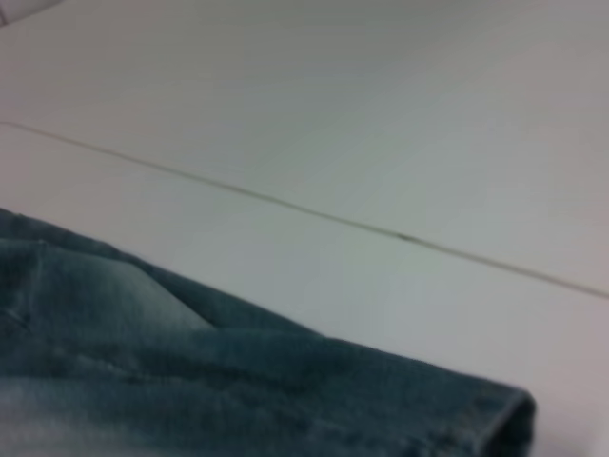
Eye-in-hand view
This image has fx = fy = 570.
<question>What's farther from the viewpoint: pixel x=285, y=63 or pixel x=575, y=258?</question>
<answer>Pixel x=285, y=63 is more distant.</answer>
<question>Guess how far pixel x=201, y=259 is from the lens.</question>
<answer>About 379 mm from the camera.</answer>
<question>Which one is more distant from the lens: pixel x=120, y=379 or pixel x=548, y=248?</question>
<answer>Pixel x=548, y=248 is further.</answer>
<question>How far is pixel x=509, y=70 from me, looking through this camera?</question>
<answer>Looks like 562 mm.</answer>
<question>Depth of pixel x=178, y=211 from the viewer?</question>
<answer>Maybe 425 mm.</answer>
